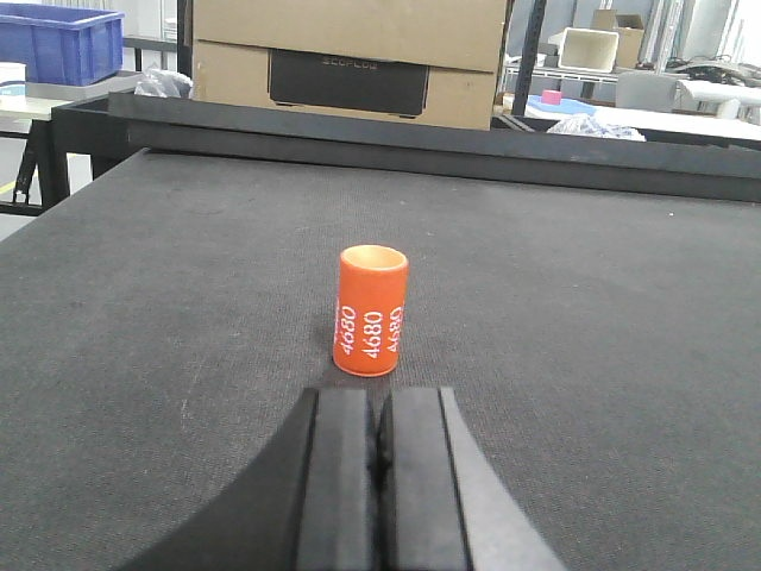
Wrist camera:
[request] What's the minimum gripper opening that fits around the orange cylinder?
[reply] 5 cm.
[request] How long is the orange cylinder from one end to the other?
[reply] 9 cm.
[request] Give the 3D distance separating the blue crate and the orange cylinder.
[reply] 127 cm.
